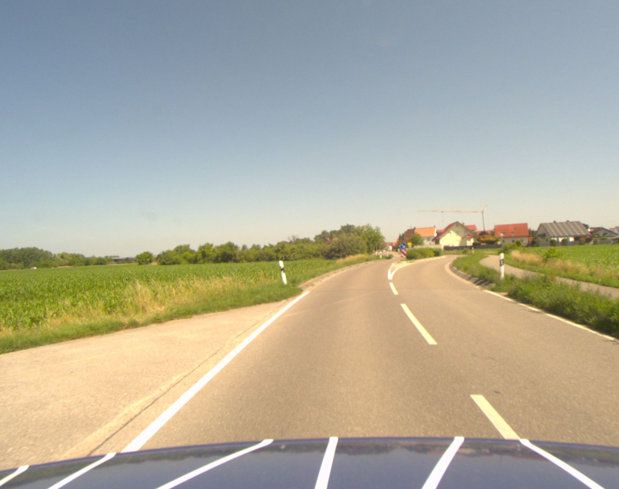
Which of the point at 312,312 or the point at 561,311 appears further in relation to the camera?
the point at 312,312

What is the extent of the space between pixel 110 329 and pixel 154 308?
2740 mm

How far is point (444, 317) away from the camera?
26.6 ft

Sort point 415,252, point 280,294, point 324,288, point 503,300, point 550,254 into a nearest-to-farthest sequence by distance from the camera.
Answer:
point 503,300 < point 280,294 < point 324,288 < point 550,254 < point 415,252

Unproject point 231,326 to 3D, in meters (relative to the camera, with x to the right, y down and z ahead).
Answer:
(-1.66, 1.79, 8.20)

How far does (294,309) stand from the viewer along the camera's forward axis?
10160mm

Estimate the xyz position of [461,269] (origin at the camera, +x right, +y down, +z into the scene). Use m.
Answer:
(8.23, 1.37, 19.37)

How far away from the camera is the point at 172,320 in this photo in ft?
27.4

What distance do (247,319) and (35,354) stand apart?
394 cm

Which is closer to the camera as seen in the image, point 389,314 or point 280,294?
point 389,314

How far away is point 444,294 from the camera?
38.1 feet

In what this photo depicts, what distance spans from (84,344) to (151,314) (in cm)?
267

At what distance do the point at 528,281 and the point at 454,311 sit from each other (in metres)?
2.95

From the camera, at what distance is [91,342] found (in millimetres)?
7000

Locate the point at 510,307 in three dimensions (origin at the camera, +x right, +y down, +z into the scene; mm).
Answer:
(5163, 1630, 9124)

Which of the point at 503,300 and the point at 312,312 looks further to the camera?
the point at 503,300

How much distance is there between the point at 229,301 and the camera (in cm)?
1090

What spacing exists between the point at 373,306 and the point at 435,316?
83.4 inches

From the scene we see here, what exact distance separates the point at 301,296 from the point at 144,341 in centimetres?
650

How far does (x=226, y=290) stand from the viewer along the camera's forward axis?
12.3m

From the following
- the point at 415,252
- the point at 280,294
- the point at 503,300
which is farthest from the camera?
the point at 415,252

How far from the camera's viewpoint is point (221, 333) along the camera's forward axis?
7.50m

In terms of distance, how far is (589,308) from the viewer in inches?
273
